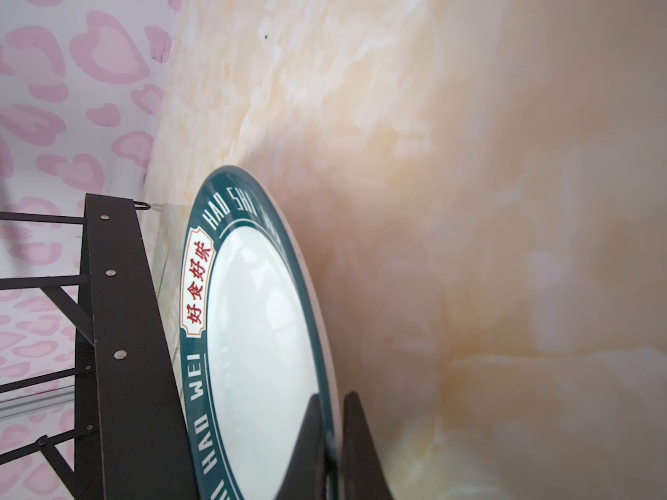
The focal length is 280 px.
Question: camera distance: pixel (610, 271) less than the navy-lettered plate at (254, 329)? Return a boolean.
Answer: True

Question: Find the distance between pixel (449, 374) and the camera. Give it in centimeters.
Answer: 9.4 centimeters.

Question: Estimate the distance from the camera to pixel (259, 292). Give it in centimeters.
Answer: 15.5 centimeters.

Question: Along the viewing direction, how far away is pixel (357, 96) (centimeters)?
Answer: 12.5 centimeters.

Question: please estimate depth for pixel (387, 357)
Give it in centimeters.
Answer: 11.1 centimeters.

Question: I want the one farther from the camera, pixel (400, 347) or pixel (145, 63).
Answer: Pixel (145, 63).

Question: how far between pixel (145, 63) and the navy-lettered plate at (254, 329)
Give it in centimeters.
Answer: 38.8 centimeters.

